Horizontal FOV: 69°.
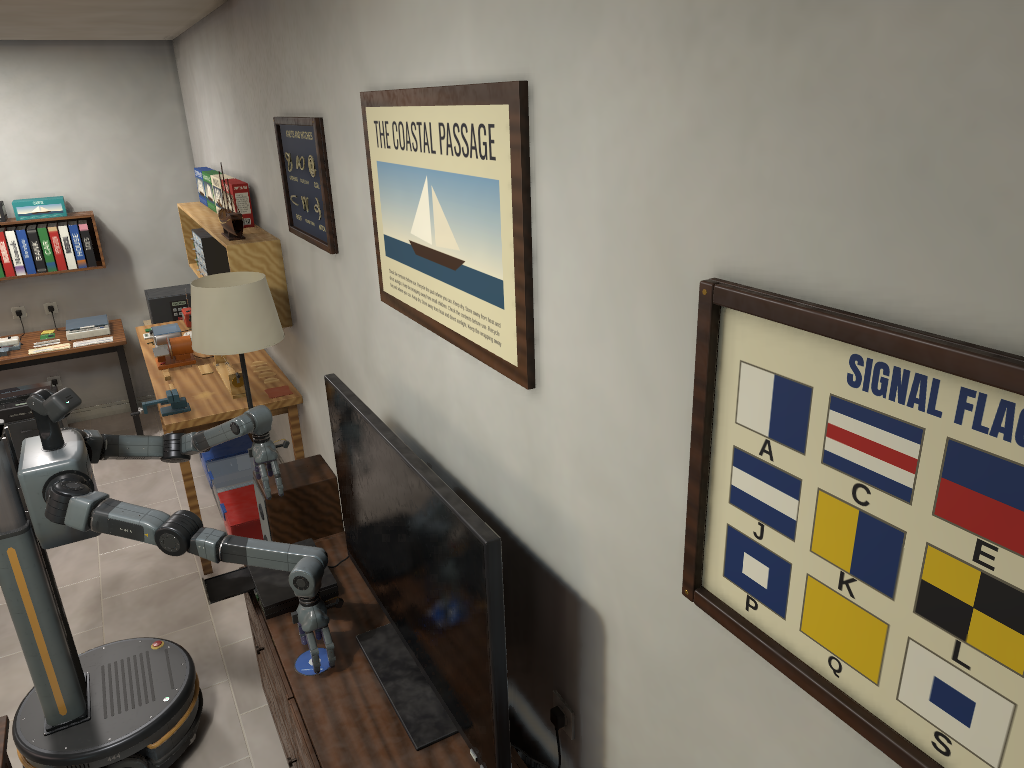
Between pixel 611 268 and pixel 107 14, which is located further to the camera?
pixel 107 14

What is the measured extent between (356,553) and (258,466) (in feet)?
1.759

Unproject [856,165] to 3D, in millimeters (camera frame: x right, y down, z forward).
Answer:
(375, -238, 811)

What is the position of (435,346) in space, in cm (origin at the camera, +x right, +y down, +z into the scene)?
(-20.8, -10.2, 202.2)

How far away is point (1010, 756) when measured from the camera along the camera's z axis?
0.781 meters

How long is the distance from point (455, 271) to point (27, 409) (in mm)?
4059

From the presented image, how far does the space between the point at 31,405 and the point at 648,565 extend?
199.0cm

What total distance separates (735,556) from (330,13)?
1963 mm

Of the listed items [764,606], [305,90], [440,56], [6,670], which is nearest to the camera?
[764,606]

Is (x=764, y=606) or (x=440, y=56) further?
(x=440, y=56)

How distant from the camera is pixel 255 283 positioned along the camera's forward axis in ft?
10.062

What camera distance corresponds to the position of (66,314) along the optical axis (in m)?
5.489

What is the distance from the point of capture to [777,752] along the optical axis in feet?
3.693

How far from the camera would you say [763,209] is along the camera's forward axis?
0.936 m

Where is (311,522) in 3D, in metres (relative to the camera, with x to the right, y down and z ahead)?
(-0.793, 0.547, 2.943)

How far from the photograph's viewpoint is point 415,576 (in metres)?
1.865

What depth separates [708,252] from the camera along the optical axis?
3.402 feet

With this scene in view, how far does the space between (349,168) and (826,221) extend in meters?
1.809

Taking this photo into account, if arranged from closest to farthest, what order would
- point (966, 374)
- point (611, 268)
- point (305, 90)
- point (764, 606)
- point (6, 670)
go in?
point (966, 374) < point (764, 606) < point (611, 268) < point (305, 90) < point (6, 670)

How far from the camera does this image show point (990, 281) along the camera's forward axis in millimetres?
713

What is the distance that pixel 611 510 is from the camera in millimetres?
1401

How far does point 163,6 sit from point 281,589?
112.38 inches

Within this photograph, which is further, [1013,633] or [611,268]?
[611,268]
